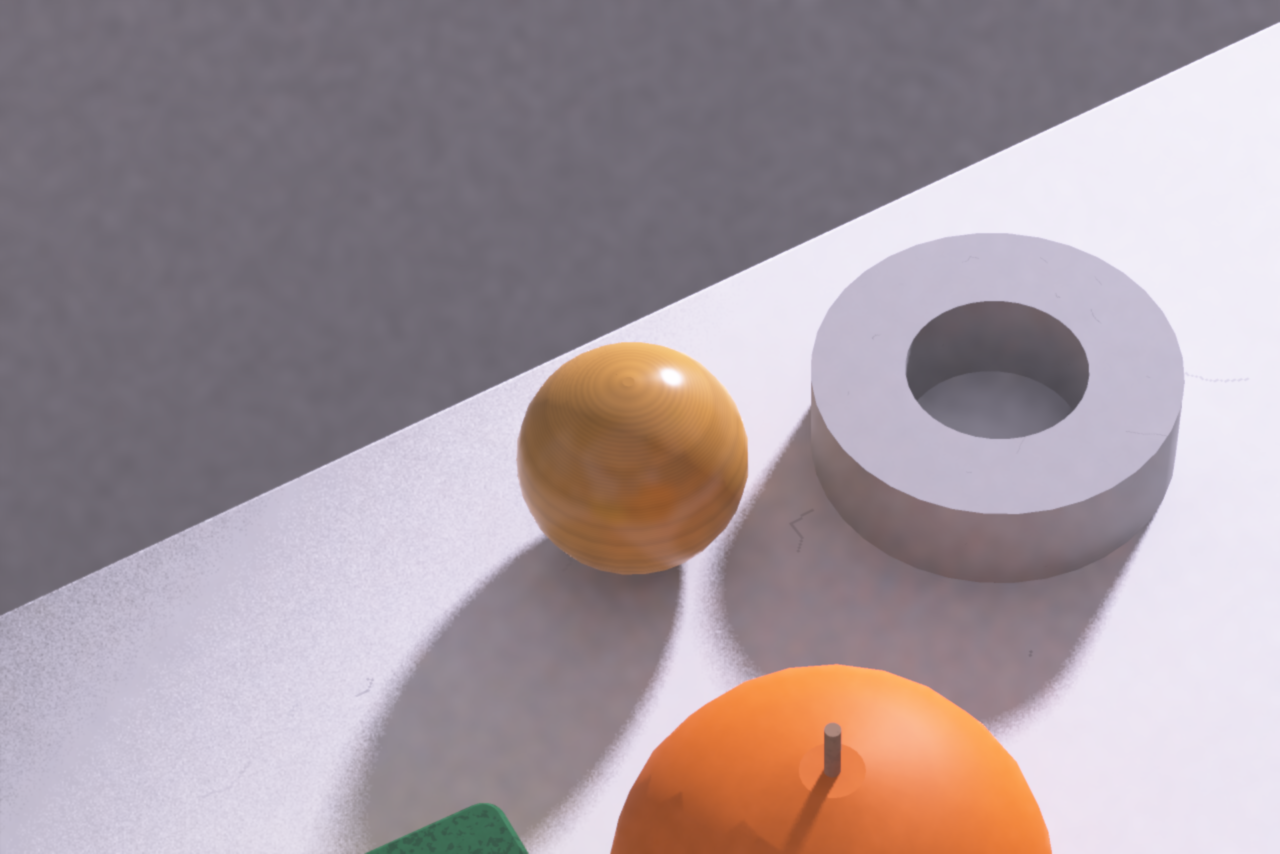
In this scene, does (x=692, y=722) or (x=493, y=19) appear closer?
(x=692, y=722)

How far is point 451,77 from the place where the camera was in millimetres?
1074

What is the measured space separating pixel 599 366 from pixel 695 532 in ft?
0.11

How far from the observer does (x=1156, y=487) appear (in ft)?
2.10

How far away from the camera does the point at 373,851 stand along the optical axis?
56.5cm

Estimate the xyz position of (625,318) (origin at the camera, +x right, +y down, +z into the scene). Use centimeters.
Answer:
(-0.5, -3.5, 119.5)

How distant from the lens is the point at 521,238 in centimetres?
114.0

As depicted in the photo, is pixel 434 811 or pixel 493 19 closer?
pixel 434 811

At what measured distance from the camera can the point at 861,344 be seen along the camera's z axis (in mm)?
650

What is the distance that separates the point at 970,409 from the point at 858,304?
2.9 centimetres

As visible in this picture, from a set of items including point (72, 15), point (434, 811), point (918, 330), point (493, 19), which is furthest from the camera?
point (493, 19)

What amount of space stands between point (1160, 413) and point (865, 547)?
0.06 meters

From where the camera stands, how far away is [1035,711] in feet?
2.04

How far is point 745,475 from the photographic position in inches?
24.80

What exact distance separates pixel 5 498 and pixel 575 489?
1.671 ft

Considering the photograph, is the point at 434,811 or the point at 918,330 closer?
the point at 434,811

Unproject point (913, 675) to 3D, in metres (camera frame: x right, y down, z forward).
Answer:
(0.046, 0.042, 0.627)

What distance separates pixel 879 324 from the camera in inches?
25.70

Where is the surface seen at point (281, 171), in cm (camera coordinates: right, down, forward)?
(-10.3, -7.3, 106.3)

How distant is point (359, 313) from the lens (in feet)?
3.69

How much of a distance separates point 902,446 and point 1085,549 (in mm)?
36

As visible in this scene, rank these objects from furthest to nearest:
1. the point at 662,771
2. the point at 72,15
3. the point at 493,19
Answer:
1. the point at 493,19
2. the point at 72,15
3. the point at 662,771

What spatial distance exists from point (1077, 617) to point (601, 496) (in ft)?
0.28
